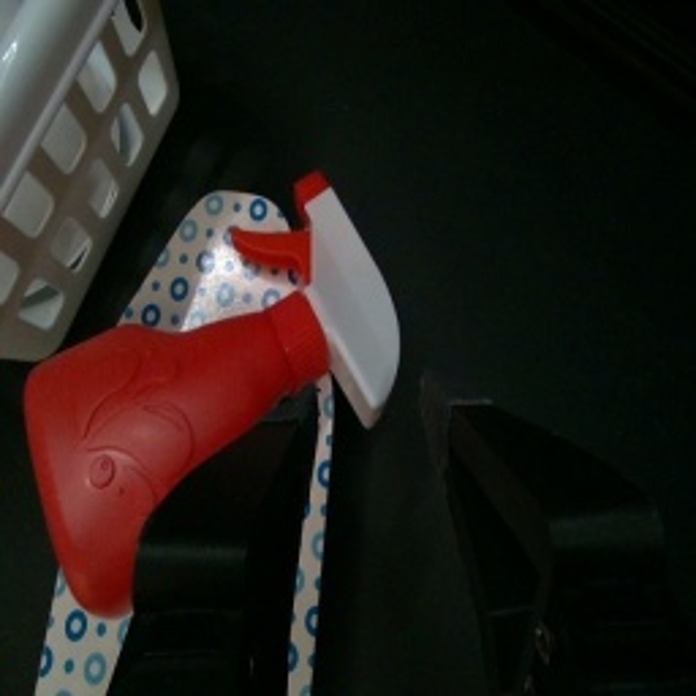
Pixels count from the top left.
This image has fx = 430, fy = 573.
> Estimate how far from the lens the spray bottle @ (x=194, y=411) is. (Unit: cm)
roughly 15.2 cm
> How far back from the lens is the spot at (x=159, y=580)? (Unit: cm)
roughly 7.0 cm
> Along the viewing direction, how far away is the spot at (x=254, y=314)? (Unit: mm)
roughly 175 mm
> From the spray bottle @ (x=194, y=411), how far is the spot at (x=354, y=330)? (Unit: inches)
roughly 2.6 in
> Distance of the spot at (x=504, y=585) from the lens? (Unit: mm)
roughly 104 mm
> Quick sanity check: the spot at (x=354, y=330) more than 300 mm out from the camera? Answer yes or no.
no
